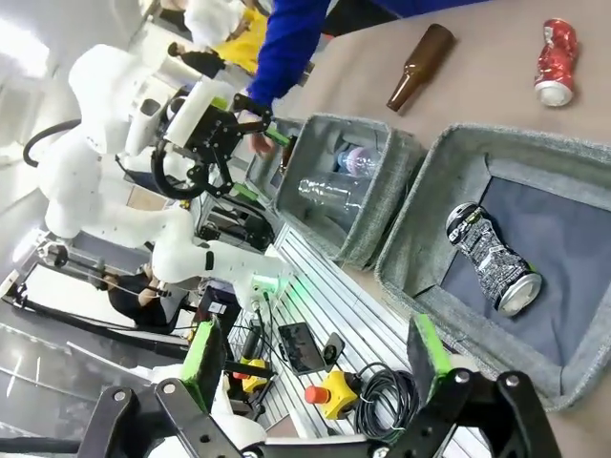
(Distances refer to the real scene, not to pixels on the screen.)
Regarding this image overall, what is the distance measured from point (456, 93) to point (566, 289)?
0.371m

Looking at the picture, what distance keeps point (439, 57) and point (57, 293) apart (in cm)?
460.8

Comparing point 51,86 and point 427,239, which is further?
point 51,86

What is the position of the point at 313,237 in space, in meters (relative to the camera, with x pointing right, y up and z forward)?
(0.014, -0.003, 0.592)

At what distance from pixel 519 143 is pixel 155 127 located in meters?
0.432

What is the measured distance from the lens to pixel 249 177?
106.0 centimetres

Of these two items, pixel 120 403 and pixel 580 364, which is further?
pixel 580 364

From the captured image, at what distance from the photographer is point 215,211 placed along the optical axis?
103.68 inches

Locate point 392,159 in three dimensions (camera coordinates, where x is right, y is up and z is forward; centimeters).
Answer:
(12.4, 10.7, 47.6)

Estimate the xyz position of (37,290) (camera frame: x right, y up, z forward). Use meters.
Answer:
(-3.333, -0.691, 3.364)

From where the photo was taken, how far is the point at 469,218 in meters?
0.360

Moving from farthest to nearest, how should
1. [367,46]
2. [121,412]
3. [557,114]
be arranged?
[367,46], [557,114], [121,412]

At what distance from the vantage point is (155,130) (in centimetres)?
40.2

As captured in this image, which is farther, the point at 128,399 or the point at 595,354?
the point at 595,354

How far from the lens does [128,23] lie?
4146 mm

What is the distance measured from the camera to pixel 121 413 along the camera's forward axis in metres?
0.080

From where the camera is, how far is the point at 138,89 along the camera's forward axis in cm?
39.4

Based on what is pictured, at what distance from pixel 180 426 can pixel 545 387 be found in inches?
12.65

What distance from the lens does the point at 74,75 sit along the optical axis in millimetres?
391

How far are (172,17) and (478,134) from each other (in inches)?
245.04

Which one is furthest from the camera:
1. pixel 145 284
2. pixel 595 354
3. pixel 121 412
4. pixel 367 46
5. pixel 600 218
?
pixel 145 284

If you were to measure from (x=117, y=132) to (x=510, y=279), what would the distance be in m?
0.523

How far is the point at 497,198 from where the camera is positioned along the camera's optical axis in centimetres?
38.5
